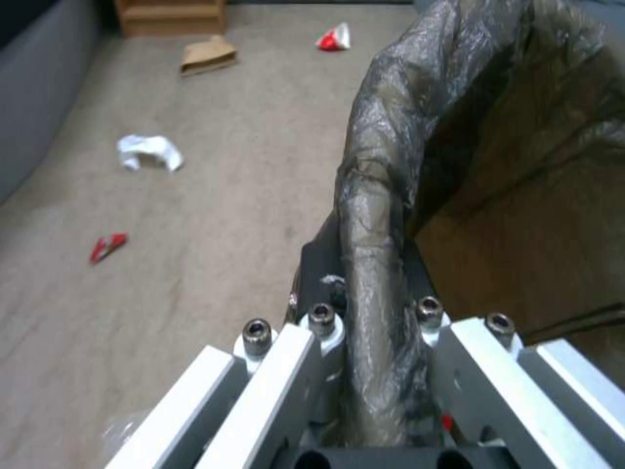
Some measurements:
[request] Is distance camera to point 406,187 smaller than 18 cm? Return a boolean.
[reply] True
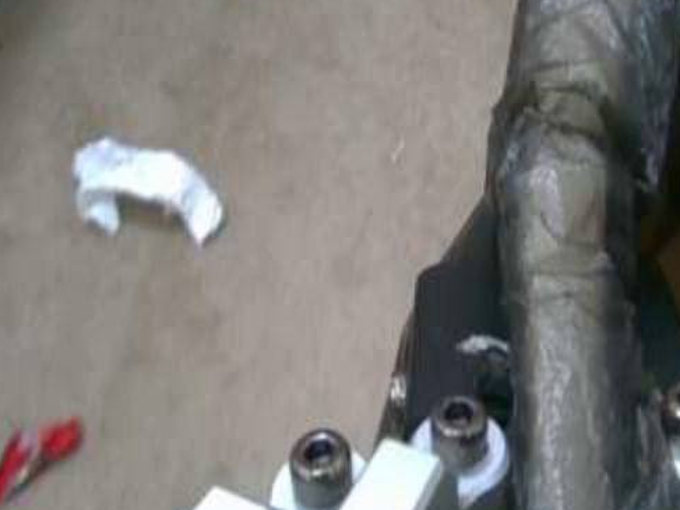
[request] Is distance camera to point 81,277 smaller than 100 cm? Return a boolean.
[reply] True
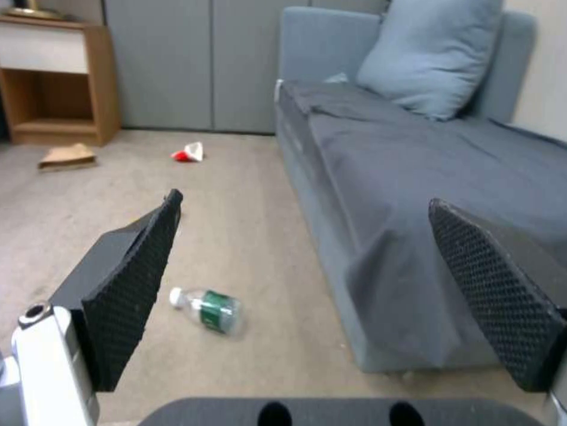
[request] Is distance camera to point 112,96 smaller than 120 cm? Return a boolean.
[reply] False
